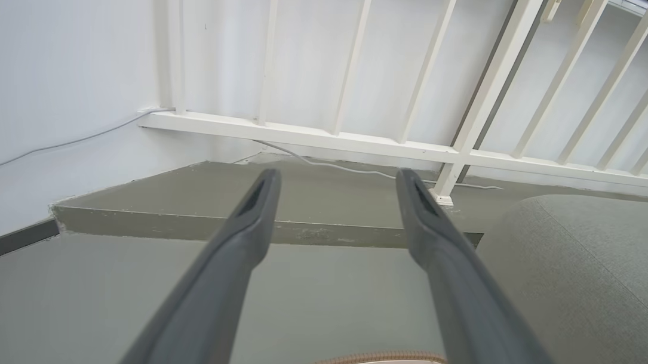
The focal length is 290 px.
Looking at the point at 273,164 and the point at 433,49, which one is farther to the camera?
the point at 273,164

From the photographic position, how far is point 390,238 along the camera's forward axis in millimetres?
801

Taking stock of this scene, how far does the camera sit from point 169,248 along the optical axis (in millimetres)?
683

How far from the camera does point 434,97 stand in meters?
1.005

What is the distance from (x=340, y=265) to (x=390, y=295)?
136 millimetres

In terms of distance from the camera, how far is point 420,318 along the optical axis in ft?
2.157

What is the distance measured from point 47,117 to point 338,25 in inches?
28.70

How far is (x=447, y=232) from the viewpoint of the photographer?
0.080m

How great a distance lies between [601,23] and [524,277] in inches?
35.67

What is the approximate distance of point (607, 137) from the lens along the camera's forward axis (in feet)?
3.308

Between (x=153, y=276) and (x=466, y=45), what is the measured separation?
1.088 metres

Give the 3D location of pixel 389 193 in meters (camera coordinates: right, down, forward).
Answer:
(0.204, 0.036, 0.914)

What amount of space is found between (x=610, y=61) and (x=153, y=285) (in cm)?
150.2

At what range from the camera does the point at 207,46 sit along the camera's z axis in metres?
0.695

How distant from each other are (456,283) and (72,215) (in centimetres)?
81.5

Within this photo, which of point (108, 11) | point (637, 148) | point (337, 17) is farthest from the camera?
point (637, 148)

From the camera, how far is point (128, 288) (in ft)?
1.925

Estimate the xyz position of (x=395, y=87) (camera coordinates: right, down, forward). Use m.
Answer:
(0.241, -0.322, 0.968)

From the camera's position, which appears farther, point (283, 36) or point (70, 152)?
point (283, 36)

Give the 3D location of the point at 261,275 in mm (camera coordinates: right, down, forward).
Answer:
(-140, 209, 672)

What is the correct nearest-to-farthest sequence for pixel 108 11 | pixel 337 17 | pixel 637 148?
pixel 108 11
pixel 337 17
pixel 637 148

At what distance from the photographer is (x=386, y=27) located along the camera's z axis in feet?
2.809

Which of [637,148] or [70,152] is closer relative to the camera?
[70,152]
